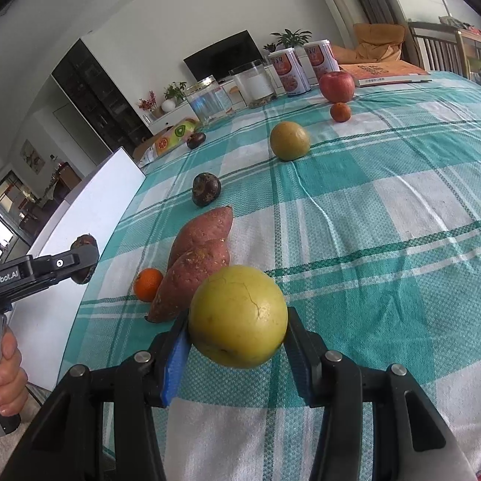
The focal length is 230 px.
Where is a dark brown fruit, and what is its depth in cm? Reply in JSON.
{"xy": [207, 184], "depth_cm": 26.1}
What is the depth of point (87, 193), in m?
0.329
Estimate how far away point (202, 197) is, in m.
0.266
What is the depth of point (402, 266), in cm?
12.5
